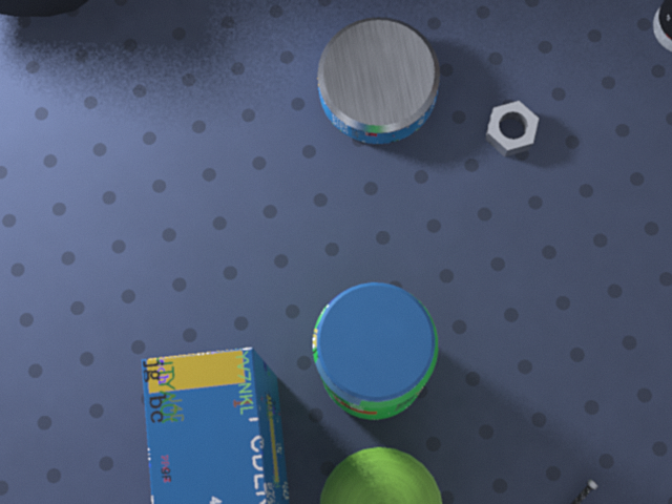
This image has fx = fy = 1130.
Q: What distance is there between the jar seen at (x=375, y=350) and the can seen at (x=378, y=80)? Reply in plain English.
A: It comes to 0.233 m.
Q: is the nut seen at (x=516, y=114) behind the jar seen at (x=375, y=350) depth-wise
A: yep
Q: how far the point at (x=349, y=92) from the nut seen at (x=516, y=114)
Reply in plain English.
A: Roughly 0.120 m.
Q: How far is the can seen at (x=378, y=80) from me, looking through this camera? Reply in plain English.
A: 0.780 m or so.
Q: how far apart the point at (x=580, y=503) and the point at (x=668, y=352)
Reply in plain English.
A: Somewhere around 0.120 m.
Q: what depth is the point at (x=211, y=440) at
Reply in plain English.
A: 0.595 m, roughly.
